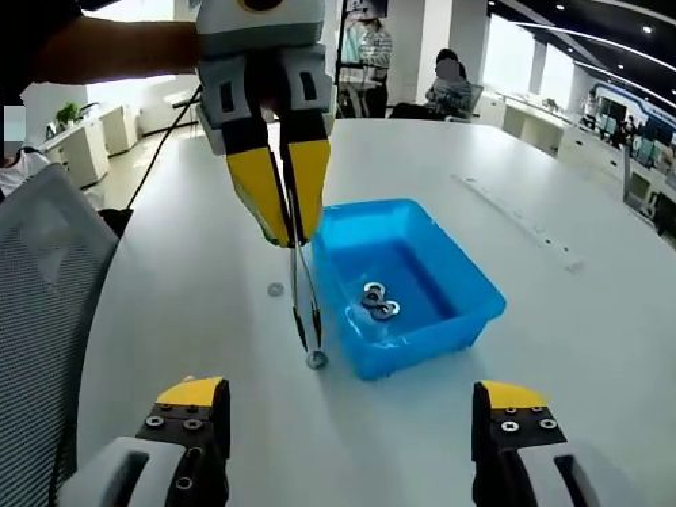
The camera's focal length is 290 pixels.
Is the distance from the camera to point (x=302, y=63) smaller than the distance from the camera to the container located at (x=378, y=300)? (Y/N)
Y
Is the distance from the camera to point (x=449, y=327) smaller than the distance from the camera to point (x=203, y=185)? (Y/N)
Y
Is the distance from the camera to point (x=179, y=206) smaller than the distance from the camera to point (x=534, y=115)? (Y/N)
Y
Is the distance from the camera to point (x=531, y=114) smaller than the distance from the camera to point (x=396, y=63)? (Y/N)
Y
Judging from the image, how far is the container located at (x=378, y=300) from point (x=531, y=114) (cm)? Roughly is fine. Tell me briefly.
Best guess: 332 centimetres.
